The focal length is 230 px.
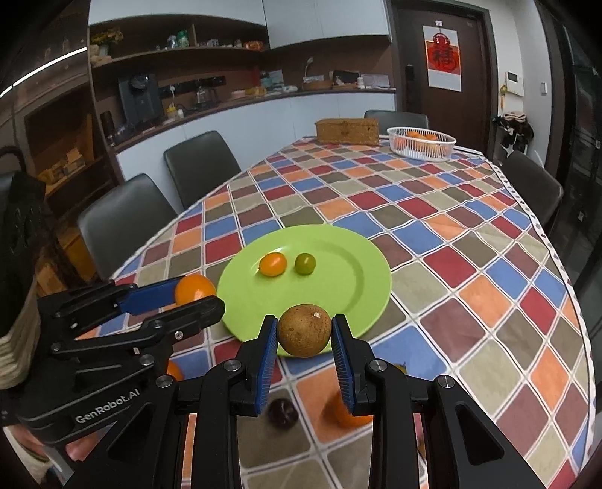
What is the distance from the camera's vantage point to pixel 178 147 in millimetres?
888

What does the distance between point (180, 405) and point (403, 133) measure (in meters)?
0.995

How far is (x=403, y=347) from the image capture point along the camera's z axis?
21.5 centimetres

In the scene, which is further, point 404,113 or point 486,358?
point 404,113

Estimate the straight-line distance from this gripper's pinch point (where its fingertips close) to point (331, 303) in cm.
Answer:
14.2

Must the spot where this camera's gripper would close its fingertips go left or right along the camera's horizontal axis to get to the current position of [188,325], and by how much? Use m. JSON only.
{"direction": "left", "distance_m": 0.063}

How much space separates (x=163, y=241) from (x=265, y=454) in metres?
0.462

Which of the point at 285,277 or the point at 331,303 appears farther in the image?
the point at 285,277

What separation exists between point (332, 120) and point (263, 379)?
996 millimetres

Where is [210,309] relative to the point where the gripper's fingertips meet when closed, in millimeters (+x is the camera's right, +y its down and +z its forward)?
(-59, -6, 2)

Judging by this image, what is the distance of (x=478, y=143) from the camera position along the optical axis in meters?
1.584

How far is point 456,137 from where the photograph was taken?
1.671m

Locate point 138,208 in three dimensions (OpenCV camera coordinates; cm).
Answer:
(-63.2, -19.4, 70.0)

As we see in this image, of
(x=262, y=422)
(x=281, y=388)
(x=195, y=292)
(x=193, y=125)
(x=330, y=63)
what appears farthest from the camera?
(x=330, y=63)

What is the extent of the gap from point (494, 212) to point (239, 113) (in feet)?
4.727

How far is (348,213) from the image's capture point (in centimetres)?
42.3

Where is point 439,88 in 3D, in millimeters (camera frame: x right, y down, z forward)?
(1251, -1580, 1438)

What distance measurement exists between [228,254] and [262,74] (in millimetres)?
2349

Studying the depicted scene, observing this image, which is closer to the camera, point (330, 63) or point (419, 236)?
point (419, 236)

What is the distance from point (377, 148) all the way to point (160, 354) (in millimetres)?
905

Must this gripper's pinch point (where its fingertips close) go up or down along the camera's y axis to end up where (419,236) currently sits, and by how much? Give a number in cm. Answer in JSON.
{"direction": "up", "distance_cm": 7.5}

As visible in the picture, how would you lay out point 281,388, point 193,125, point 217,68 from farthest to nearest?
point 217,68 → point 193,125 → point 281,388

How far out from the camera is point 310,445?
0.503 feet

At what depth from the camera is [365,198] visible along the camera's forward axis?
468mm

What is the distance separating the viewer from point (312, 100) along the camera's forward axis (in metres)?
1.633

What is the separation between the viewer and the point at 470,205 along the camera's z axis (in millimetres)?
409

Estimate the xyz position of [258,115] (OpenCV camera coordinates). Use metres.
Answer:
(-0.325, -1.006, 1.379)
